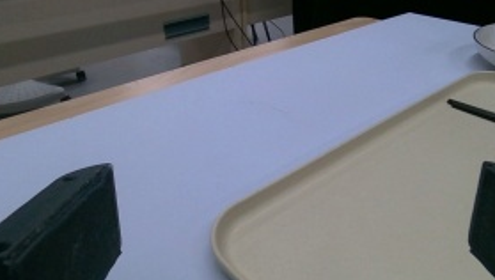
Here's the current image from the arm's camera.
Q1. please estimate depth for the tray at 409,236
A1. 22.6 centimeters

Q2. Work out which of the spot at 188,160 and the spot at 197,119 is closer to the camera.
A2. the spot at 188,160

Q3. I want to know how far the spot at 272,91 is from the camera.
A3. 42.1 centimeters

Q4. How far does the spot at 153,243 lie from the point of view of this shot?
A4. 23.2 centimeters

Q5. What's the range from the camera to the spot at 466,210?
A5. 24.3 centimeters

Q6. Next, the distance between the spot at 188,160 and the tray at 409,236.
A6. 17.0 centimeters

